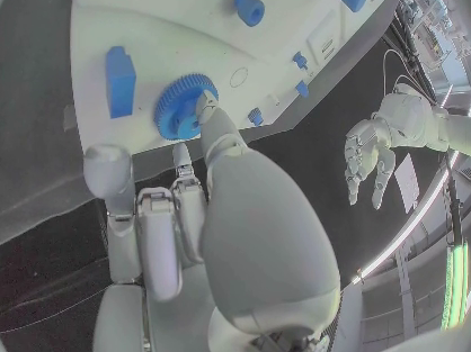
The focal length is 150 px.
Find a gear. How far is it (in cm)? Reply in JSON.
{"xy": [184, 107], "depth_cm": 11.5}
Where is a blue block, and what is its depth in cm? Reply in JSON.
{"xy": [121, 81], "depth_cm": 5.4}
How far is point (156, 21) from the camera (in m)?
0.062
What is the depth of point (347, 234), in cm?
81.6
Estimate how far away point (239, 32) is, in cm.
8.9
